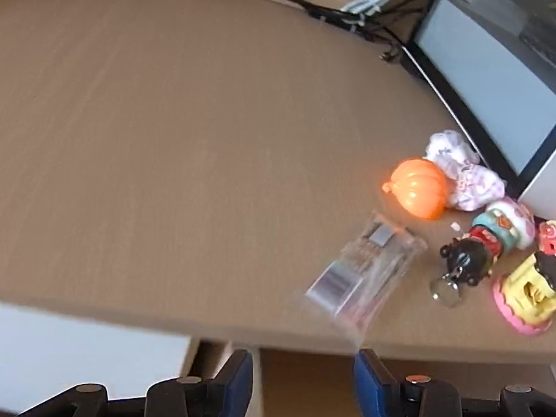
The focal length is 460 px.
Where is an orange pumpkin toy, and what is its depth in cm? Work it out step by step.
Location: (417, 181)
Edges: (397, 167), (445, 207)
Size in pixels = √((445 − 397)² + (207 − 167)²) = 62 px
Physical size ≈ 5.2 cm
Distance = focal length × physical size / size in pixels = 460 × 5.2 / 62 = 38.6 cm
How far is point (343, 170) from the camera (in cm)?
38.2
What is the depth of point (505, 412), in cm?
8.2
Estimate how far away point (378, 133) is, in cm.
46.8
